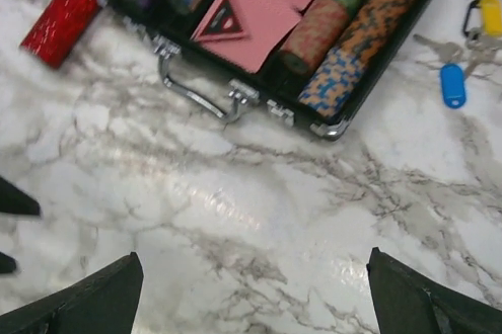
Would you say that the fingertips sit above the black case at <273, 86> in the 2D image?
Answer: no
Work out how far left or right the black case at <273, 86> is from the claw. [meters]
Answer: 0.011 meters right
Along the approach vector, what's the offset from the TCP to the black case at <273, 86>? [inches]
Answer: 10.5 inches
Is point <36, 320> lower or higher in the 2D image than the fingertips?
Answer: lower
